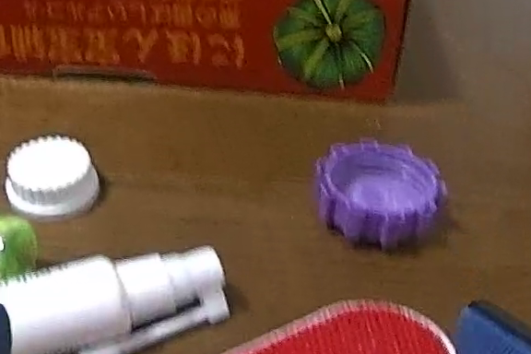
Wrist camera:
Prompt: Suppose the red open cardboard box located at [134, 32] gets nudged to the right in the picture; would it end up more centred?
Response: yes

Prompt: Which side of the image, left or right, is nearer to the red open cardboard box located at [134, 32]?
Response: left

Prompt: If you walked around to the far side and faced the camera, would the white spray bottle located at [97, 300] be on your right or left relative to the purple cap located at [380, 182]?
Response: right

Prompt: To stack the purple cap located at [380, 182] on top of the white cap located at [51, 177], which way across the picture must the purple cap located at [380, 182] be moved, right or left?
Response: left

Prompt: If the white cap located at [51, 177] is the target, which direction of camera turn would correct the aim, right or left?
Response: left

Prompt: What sign is the white spray bottle located at [97, 300]'s horizontal offset from centre if rightward counts as positive, negative or positive?
Response: negative

